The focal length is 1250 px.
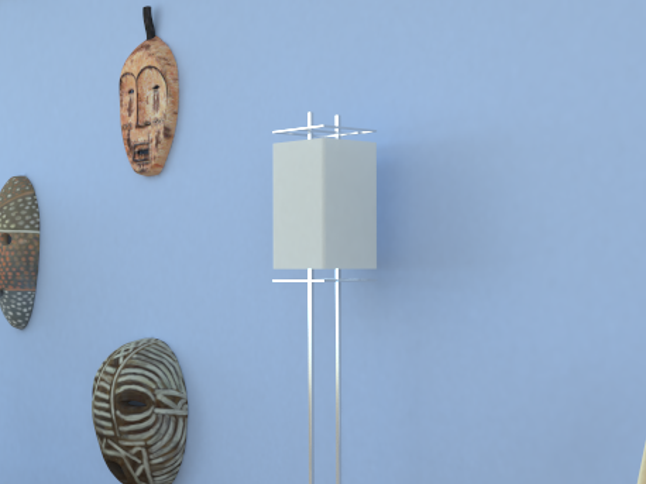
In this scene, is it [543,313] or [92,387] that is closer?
[543,313]

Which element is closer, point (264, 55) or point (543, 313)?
point (543, 313)

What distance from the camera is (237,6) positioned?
3.49 metres

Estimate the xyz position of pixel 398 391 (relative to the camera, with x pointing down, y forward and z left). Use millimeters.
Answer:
(361, 3034, -181)

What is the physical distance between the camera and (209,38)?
3577 mm

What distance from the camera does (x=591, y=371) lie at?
264 centimetres

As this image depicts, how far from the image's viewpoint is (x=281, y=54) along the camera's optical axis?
11.0 feet

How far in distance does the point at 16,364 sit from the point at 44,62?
106cm

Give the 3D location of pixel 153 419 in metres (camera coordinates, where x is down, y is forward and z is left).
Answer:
(0.51, 3.58, 0.49)

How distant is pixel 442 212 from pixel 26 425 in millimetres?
2017

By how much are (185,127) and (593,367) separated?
1.52 meters

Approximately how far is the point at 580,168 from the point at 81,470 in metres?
2.11

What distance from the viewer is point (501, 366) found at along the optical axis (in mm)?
2811

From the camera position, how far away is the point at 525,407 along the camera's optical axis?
9.06 ft

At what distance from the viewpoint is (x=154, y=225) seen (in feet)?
12.3

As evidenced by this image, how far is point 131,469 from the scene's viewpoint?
3622mm

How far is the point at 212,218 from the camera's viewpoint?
3559 millimetres

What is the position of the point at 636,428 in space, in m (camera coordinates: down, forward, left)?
(0.38, 2.56, -0.63)

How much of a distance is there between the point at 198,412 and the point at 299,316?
0.52 meters

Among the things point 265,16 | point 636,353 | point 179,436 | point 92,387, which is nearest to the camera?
point 636,353

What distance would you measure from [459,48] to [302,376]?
950 millimetres

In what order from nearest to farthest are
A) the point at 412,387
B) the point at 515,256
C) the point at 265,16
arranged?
the point at 515,256 → the point at 412,387 → the point at 265,16
